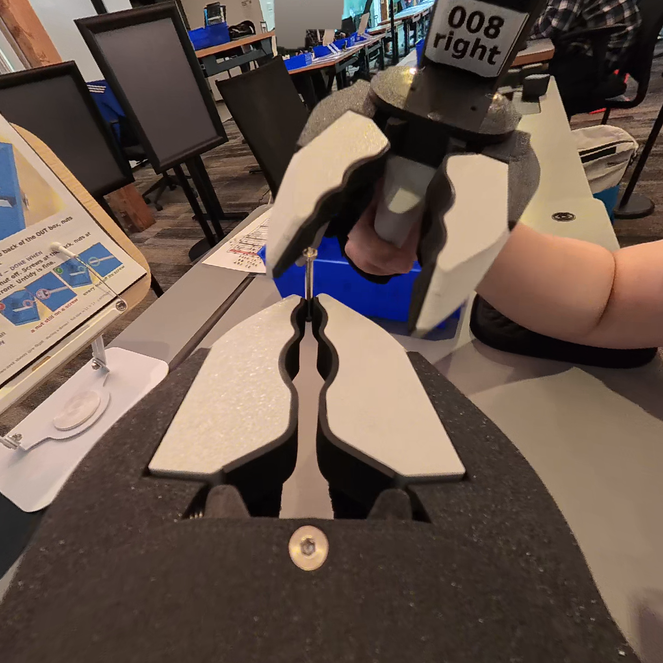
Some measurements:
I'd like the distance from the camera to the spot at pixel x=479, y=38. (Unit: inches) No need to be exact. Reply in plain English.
The distance from the camera to the spot at pixel x=479, y=38 is 6 inches.
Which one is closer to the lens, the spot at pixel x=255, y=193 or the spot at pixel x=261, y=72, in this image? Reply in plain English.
Out of the spot at pixel x=255, y=193 and the spot at pixel x=261, y=72, closest to the camera is the spot at pixel x=261, y=72.
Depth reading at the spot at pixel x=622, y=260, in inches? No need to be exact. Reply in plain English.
The spot at pixel x=622, y=260 is at a depth of 13 inches.
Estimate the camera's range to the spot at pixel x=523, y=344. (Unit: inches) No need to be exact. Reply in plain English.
The estimated depth of the spot at pixel x=523, y=344 from the camera is 16 inches.
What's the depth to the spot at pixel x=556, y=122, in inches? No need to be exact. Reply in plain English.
In this image, the depth of the spot at pixel x=556, y=122 is roughly 40 inches.
